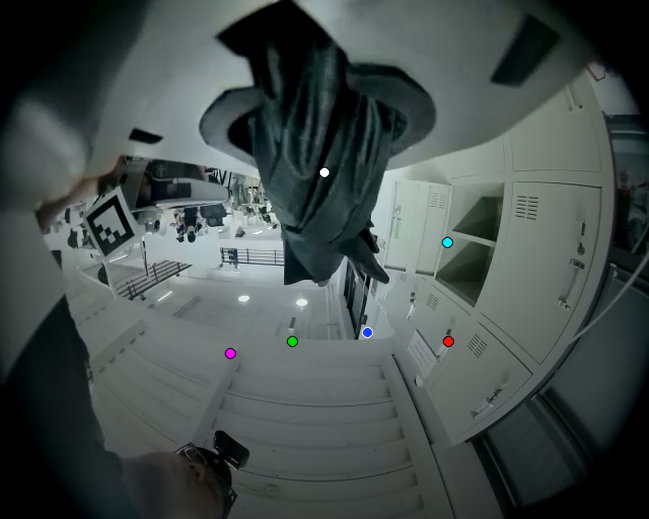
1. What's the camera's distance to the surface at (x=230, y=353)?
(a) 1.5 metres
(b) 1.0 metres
(a) 1.5 metres
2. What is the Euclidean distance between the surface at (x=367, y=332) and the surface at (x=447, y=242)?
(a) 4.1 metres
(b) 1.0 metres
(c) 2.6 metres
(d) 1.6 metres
(c) 2.6 metres
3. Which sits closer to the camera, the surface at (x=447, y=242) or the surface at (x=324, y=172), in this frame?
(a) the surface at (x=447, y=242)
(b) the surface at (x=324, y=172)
(b) the surface at (x=324, y=172)
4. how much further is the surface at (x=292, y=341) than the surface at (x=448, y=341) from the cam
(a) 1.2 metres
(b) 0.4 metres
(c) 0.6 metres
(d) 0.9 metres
(a) 1.2 metres
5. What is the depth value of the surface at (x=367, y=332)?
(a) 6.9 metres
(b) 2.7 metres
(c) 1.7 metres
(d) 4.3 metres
(b) 2.7 metres
